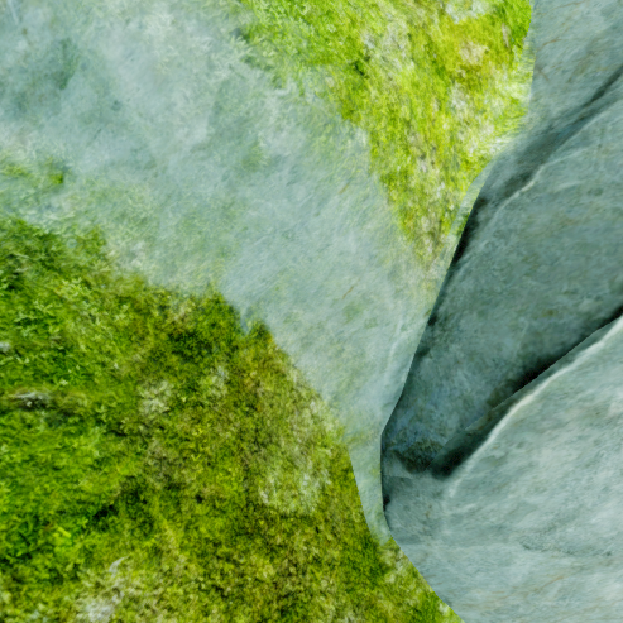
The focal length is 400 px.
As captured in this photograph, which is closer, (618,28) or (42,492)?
(42,492)

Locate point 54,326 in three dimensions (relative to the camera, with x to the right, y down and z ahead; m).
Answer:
(-0.63, 0.04, 0.97)

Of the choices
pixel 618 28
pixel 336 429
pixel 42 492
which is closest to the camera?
pixel 42 492

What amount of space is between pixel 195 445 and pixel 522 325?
1.05 meters

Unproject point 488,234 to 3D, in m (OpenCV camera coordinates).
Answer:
(0.66, -0.29, 1.52)

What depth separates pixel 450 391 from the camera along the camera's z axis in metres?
1.39

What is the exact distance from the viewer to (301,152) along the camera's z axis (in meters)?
1.09

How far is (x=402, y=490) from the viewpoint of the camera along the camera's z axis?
1.52 meters

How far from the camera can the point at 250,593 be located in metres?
1.16

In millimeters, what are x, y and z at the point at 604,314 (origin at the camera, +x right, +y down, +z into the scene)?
(804, 2, 1149)

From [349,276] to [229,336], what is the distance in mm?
446

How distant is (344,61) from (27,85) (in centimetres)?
84

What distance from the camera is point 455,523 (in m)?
1.43

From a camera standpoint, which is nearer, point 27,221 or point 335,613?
point 27,221

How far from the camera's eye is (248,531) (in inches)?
47.4

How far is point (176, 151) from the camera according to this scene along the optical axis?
1.01 metres

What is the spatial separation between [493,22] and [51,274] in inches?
80.7

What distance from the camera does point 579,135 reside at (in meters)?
1.50

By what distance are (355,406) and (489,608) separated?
34.7 inches

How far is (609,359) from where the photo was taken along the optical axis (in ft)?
3.81

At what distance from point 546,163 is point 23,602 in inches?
77.6

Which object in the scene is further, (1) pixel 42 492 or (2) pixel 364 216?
(2) pixel 364 216

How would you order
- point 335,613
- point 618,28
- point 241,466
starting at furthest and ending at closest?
point 618,28 > point 335,613 > point 241,466
